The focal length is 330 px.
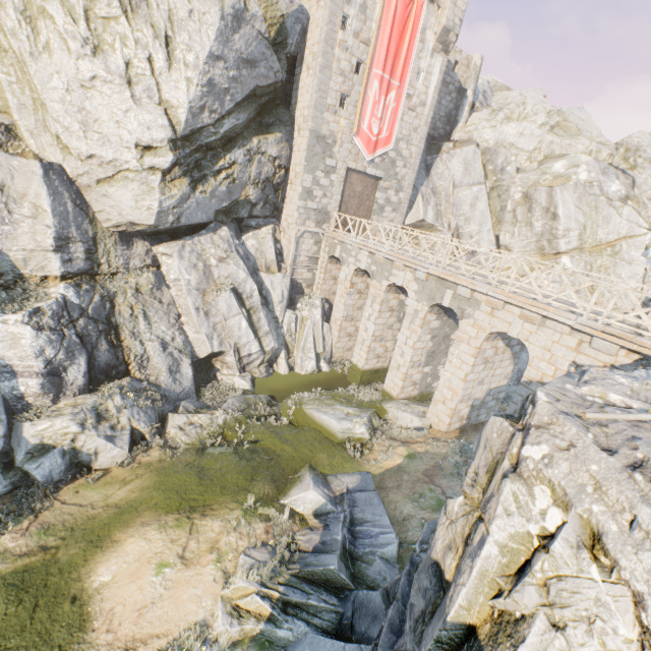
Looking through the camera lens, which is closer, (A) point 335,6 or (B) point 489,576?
(B) point 489,576

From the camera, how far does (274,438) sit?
1318 cm

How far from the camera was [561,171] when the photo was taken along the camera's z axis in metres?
25.7

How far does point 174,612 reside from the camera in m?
7.50

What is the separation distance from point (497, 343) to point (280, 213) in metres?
15.6

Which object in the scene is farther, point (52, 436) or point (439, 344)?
point (439, 344)

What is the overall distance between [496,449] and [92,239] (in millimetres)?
17709

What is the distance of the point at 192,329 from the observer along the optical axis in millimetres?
16797

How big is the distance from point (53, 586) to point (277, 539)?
547 cm

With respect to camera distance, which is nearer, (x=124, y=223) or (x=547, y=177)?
(x=124, y=223)

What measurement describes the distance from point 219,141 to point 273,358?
12.0 metres

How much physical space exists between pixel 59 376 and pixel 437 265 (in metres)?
16.2

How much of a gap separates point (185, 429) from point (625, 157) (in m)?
36.8

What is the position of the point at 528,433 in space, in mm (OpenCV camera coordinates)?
(2294, 1225, 3680)

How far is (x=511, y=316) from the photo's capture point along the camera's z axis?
39.2ft

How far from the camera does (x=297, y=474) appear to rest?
11531mm

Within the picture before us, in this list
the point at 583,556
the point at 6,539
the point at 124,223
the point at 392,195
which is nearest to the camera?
the point at 583,556

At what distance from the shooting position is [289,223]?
20.9m

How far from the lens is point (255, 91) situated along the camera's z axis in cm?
1730

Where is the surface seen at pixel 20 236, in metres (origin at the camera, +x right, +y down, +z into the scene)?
(-12.25, -3.58, 13.09)

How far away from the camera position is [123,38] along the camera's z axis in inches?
543

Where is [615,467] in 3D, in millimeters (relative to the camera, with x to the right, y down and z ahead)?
(2558, 1250, 2867)

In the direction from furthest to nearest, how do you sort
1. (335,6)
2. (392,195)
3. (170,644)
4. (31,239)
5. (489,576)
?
1. (392,195)
2. (335,6)
3. (31,239)
4. (170,644)
5. (489,576)
